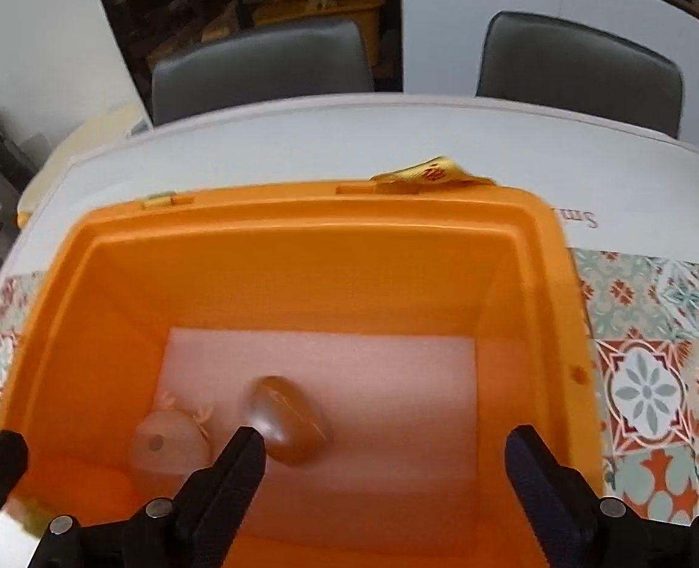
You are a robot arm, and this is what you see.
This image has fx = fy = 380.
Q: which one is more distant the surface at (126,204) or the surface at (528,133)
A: the surface at (528,133)
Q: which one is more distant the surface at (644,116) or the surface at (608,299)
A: the surface at (644,116)
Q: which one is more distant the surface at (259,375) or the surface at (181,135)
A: the surface at (181,135)
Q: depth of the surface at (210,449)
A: roughly 240 millimetres
